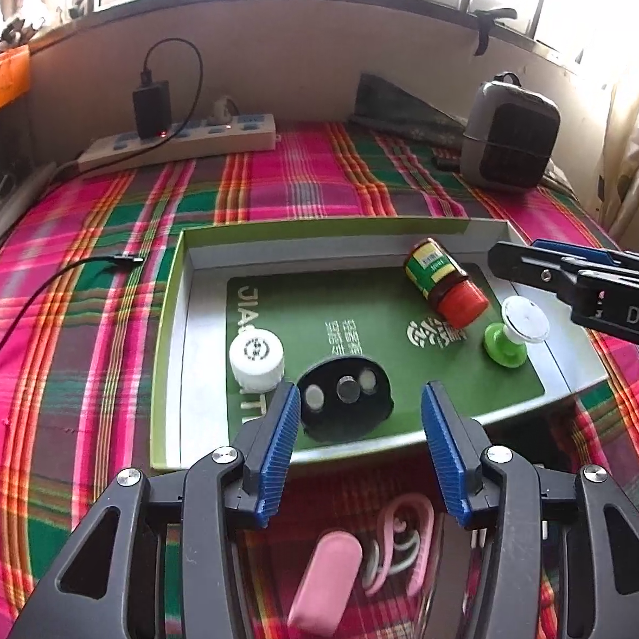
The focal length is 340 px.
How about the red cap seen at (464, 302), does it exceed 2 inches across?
nope
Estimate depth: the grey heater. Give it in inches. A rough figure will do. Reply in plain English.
Somewhere near 12 inches.
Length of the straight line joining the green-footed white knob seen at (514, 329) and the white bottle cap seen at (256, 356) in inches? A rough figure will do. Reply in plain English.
That's roughly 5 inches.
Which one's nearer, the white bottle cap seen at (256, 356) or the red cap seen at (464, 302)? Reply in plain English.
the white bottle cap
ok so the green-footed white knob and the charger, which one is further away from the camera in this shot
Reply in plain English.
That would be the charger.
